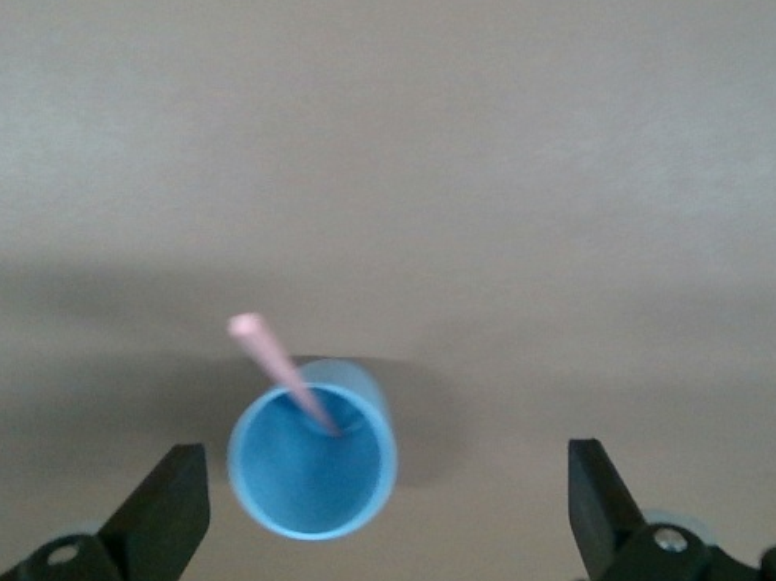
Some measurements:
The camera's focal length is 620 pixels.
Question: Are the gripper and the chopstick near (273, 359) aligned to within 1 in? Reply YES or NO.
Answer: NO

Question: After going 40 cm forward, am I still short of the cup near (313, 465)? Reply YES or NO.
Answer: NO

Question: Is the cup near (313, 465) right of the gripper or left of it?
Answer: left

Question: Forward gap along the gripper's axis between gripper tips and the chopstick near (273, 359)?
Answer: about 4.4 in

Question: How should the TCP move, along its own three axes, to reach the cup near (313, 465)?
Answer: 2.3 in left; 4.3 in down; 7.8 in forward

